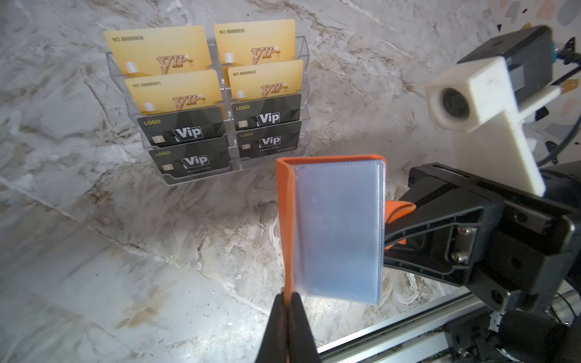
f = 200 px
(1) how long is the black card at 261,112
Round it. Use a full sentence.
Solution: Taking its longest dimension, the black card at 261,112 measures about 3 inches.
